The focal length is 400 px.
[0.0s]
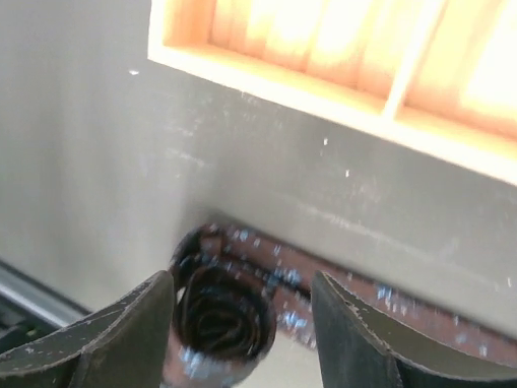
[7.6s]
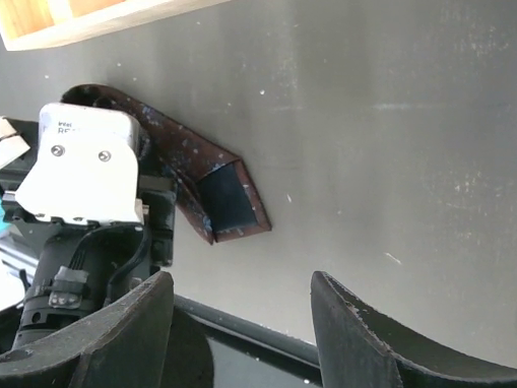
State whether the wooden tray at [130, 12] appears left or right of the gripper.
left

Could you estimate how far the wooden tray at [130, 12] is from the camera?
0.233 m

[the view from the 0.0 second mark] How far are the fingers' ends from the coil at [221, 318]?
0.116 m

